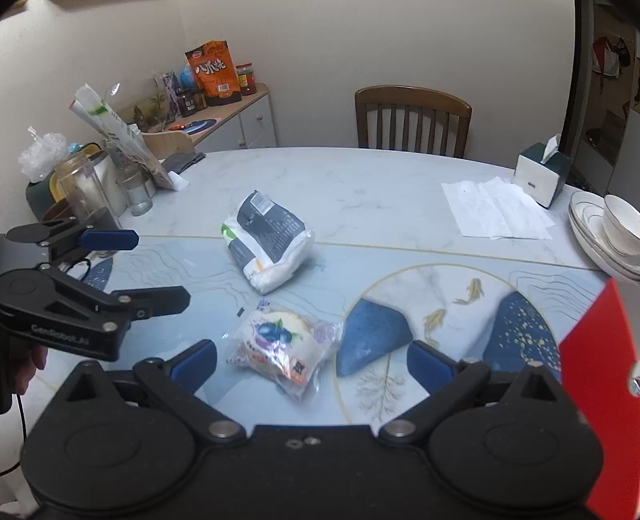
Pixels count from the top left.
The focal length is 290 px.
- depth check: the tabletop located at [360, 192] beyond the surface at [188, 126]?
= nope
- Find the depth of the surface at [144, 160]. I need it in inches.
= 18.8
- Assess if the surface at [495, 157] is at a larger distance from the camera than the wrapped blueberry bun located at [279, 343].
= yep
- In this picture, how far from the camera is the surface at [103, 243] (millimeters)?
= 206
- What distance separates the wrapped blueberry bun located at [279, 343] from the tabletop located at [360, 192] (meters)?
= 0.308
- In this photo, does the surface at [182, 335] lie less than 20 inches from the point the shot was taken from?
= yep
